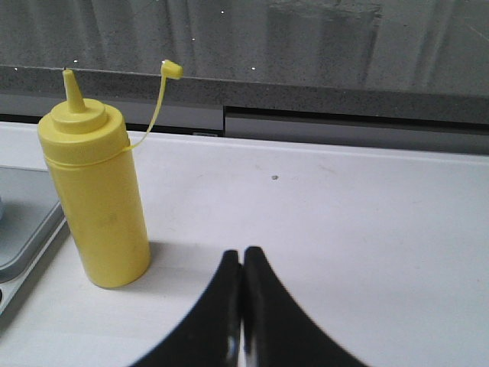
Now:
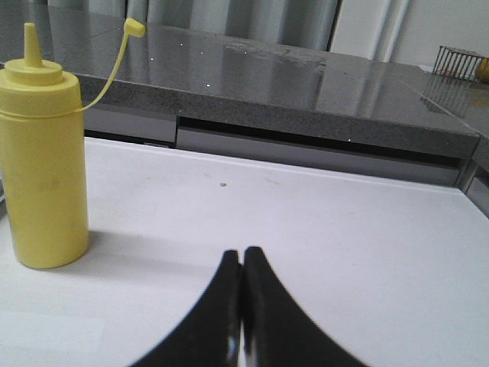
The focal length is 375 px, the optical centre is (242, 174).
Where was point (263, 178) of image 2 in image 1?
[317, 165]
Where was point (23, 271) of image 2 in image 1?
[95, 290]
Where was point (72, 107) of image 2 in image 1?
[119, 147]
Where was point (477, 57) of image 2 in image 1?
out of view
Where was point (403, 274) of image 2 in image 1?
[473, 275]
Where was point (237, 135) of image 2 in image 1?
[286, 118]
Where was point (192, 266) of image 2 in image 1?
hidden
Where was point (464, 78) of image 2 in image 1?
out of view
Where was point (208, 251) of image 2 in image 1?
hidden
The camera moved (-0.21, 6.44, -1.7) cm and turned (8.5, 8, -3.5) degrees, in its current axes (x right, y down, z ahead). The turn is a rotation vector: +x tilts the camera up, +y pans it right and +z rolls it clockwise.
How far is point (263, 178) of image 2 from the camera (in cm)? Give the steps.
Match in image 1: (317, 165)
Lens distortion: small
Corrected for the turn = (317, 165) rotated by (-8.5, -8, 3.5) degrees = (263, 224)
Shift in y = 224 − 178 = 46 px
Pixels from centre = 224 − 174 = 50 px
Depth = (focal length × move down − pixels from centre × move ahead) ÷ shift = (375 × 6.44 − 50 × (-1.7)) ÷ 46 = (2415 − (-85)) ÷ 46 = 2500 ÷ 46 = 54.3 cm
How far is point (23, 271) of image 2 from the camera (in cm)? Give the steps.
Match in image 1: (95, 290)
Lens distortion: small
Corrected for the turn = (95, 290) rotated by (-8.5, -8, 3.5) degrees = (9, 353)
Shift in y = 353 − 271 = 82 px
Pixels from centre = 353 − 174 = 179 px
Depth = (focal length × move down − pixels from centre × move ahead) ÷ shift = (375 × 6.44 − 179 × (-1.7)) ÷ 82 = (2415 − (-304.3)) ÷ 82 = 2719.3 ÷ 82 = 33.2 cm
